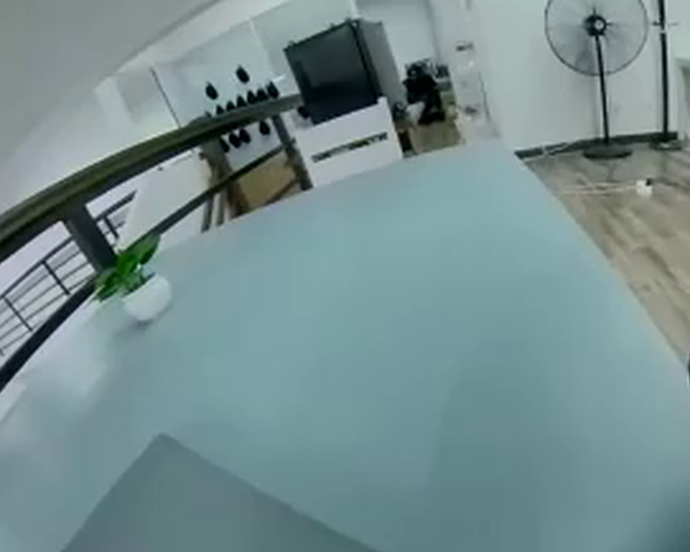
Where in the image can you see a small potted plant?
[136,281]

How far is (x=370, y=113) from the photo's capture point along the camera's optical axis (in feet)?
4.737

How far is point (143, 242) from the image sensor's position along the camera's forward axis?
0.486 metres

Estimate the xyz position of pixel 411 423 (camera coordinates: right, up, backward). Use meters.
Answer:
(0.029, -0.067, -0.165)

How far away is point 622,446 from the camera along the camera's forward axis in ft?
0.363

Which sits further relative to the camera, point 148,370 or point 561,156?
point 561,156

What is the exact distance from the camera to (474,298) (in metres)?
0.240

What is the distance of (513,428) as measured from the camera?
5.52 inches

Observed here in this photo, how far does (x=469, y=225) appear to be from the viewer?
35.3 centimetres

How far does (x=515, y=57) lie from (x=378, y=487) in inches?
145.09

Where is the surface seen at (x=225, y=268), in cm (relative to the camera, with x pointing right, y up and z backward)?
(-15.7, 1.4, -52.9)

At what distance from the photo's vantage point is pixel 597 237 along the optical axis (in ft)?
5.805

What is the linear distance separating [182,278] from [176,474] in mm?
451

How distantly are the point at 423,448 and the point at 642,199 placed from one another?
8.513ft

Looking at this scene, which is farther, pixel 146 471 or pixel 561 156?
pixel 561 156

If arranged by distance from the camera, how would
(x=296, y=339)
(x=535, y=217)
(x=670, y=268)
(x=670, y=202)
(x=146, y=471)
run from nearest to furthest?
(x=146, y=471), (x=296, y=339), (x=535, y=217), (x=670, y=268), (x=670, y=202)

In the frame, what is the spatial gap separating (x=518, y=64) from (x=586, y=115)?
0.716 metres

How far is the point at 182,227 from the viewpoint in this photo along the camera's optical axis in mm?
3304
